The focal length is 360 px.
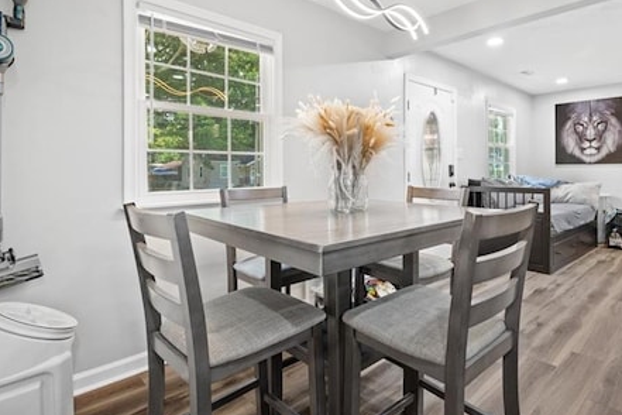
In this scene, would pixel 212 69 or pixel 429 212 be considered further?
pixel 212 69

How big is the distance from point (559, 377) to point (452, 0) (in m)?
2.73

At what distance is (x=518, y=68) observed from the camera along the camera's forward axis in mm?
4414

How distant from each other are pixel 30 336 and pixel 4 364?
0.11 metres

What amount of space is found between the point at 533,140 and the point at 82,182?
657cm

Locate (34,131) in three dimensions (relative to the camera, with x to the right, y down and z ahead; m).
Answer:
(-1.31, -0.38, 1.93)

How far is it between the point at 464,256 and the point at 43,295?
2044mm

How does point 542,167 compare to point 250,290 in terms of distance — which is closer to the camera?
point 250,290

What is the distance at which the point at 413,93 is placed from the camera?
3872mm

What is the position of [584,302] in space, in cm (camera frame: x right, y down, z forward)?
(229, 79, 286)

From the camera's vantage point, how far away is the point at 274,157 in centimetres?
281

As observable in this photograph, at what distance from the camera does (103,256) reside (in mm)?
2169

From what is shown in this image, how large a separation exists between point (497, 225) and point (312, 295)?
191 centimetres

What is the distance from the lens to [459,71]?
14.4 feet

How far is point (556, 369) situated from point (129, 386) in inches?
92.1

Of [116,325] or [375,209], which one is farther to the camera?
[116,325]

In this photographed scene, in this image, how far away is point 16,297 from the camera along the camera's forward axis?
1.98 m

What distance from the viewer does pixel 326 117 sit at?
1.54 m

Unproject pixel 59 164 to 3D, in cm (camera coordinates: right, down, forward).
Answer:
(-124, -23, 201)

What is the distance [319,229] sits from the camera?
122 cm

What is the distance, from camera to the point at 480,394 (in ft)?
6.01

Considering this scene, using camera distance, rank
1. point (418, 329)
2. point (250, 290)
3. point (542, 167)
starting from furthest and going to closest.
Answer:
point (542, 167), point (250, 290), point (418, 329)

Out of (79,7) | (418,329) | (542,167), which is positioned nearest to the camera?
(418,329)
